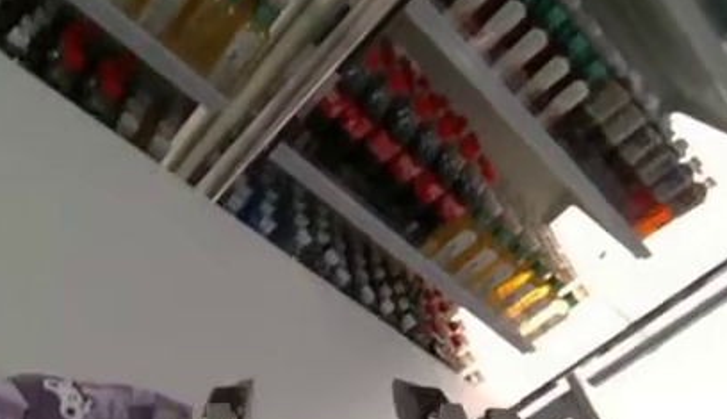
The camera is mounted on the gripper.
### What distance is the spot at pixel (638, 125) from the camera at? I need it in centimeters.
130 cm

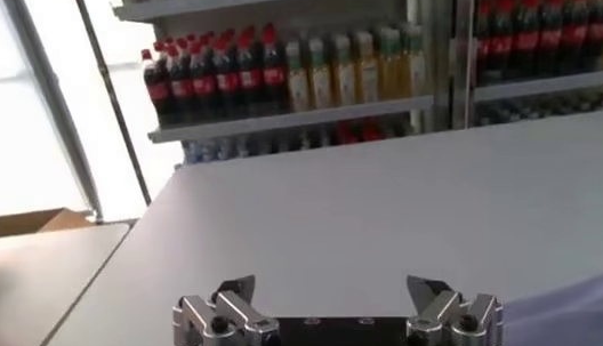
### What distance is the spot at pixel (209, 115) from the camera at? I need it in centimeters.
119 cm

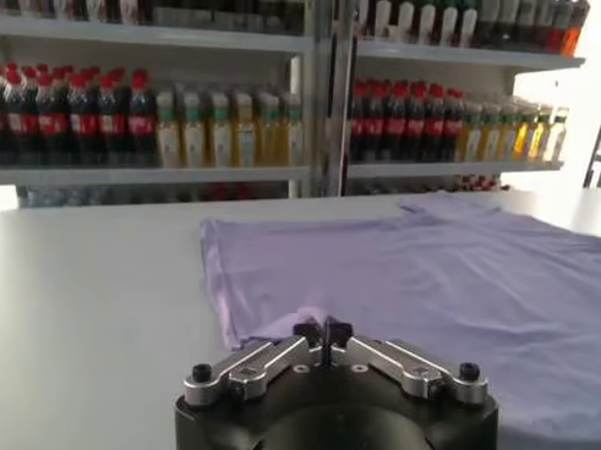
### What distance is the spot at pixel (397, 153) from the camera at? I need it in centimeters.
131 cm

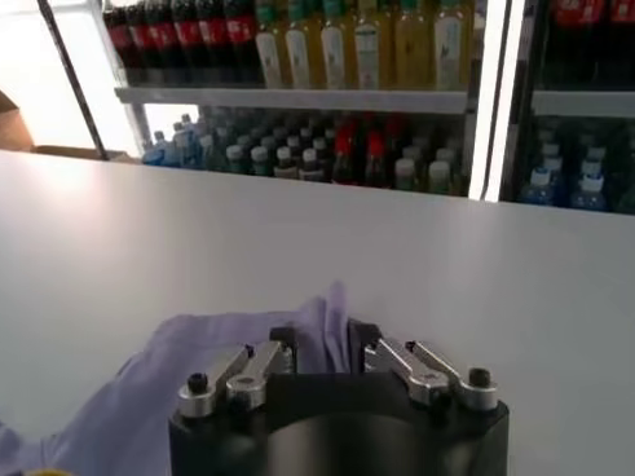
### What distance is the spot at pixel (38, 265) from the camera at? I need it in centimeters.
32 cm

